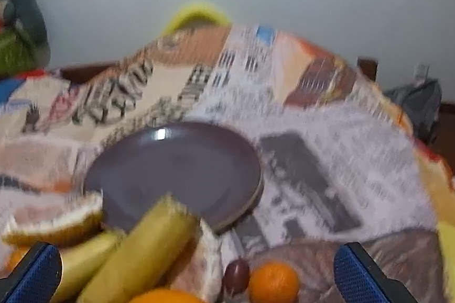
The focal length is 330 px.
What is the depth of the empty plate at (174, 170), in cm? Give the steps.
True span ≈ 19.6 cm
Opposite edges: (86, 174), (264, 179)
Apparent span = √((264 − 86)² + (179 − 174)²) = 178 px
Depth = focal length × true span / apparent span = 330 × 19.6 / 178 = 36.3 cm
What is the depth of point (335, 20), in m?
1.414
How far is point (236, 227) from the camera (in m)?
0.288
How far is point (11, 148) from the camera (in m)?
0.434
